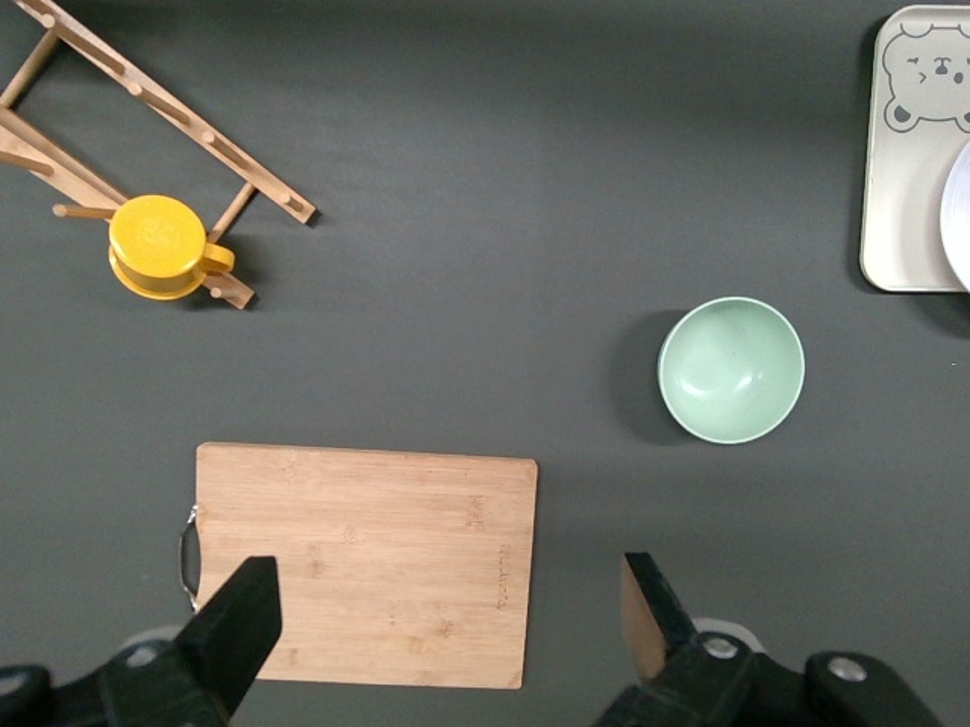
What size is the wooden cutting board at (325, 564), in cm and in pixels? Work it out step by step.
True span ≈ 32.6 cm
Edges: (202, 558), (529, 575)
Span in the image = √((529 - 202)² + (575 - 558)²) = 327 px
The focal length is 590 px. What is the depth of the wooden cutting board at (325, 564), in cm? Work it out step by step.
Distance from the camera = focal length · true span / span in the image = 590 · 32.6 / 327 = 58.8 cm
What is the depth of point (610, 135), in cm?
56.6
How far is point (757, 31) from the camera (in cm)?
56.2
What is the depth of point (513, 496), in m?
0.58
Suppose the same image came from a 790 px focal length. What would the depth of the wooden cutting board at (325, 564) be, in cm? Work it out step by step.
Distance from the camera = focal length · true span / span in the image = 790 · 32.6 / 327 = 78.8 cm
